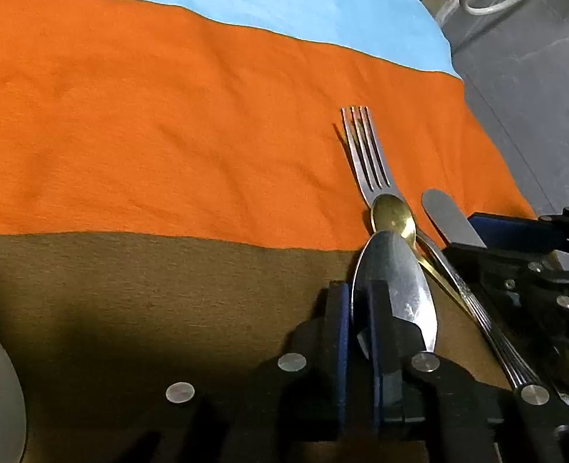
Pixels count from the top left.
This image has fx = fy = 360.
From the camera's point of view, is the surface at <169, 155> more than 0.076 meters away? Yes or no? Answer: Yes
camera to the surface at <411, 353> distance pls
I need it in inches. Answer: 3.3
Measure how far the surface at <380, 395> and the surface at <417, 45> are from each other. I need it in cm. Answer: 29.4
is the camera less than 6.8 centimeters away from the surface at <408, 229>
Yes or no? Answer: No
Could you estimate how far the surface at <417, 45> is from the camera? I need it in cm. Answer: 26.7
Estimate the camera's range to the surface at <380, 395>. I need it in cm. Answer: 7.2
